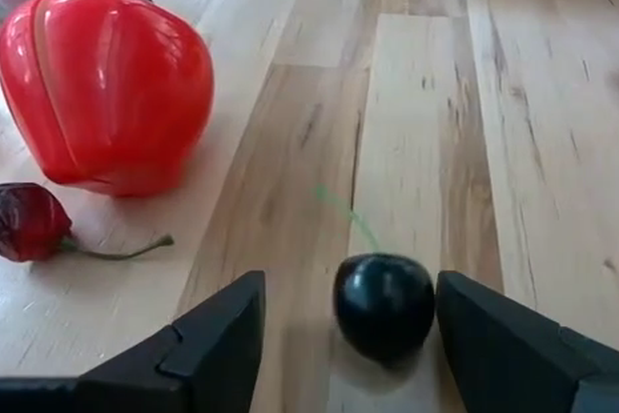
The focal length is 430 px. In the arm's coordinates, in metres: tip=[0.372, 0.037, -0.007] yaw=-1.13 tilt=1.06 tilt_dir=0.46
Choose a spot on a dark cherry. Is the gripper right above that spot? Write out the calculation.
Dark cherry: at (384, 281)
Where the gripper would land: (359, 293)
Offset right in the picture ≈ 0.005 m
Offset up in the picture ≈ -0.004 m
Picture right, in the arm's axes = (cos(yaw), sin(yaw)) = (cos(-1.13), sin(-1.13)) = (0.427, -0.904)
Picture up, in the arm's axes = (-sin(yaw), cos(yaw)) = (0.904, 0.427)
Move = offset right × picture right + offset up × picture up = 0.005 × (0.427, -0.904) + (-0.004) × (0.904, 0.427) = (-0.001, -0.006) m
Goal = tip + move = (0.372, 0.037) + (-0.001, -0.006) = (0.371, 0.031) m
Distance to move = √((-0.001)² + (-0.006)²) = 0.006 m
Lined up (within 0.02 m)? 0.006 < 0.02, so yes
